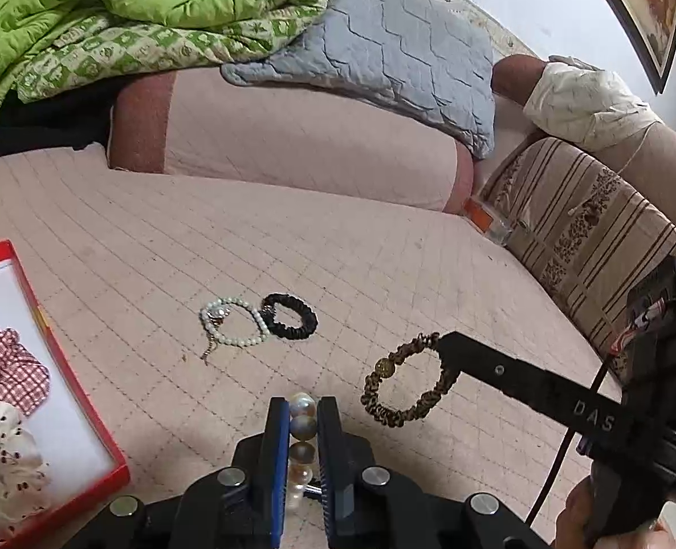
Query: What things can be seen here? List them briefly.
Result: Bracelets, cushions, bedding, a box, scrunchies, a gripper
Query: Estimate depth: the grey pillow at x=393, y=57.
Result: 60.7 centimeters
Query: How far away does the spot at pixel x=454, y=523 sit from the point where this was shot?
Result: 6.1 centimeters
Query: How far does the red-rimmed white tray at x=74, y=390 lie from the point of view of this shot?
Result: 17.7 centimeters
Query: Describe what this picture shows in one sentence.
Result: A black gripper holds a beaded item above a pale quilted surface with other bracelets on it, next to a red-edged box and in front of cushions and bedding.
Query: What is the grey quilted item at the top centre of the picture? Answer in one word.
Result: Pillow
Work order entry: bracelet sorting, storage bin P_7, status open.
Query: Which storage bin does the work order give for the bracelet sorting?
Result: The work order gives storage bin P_7.
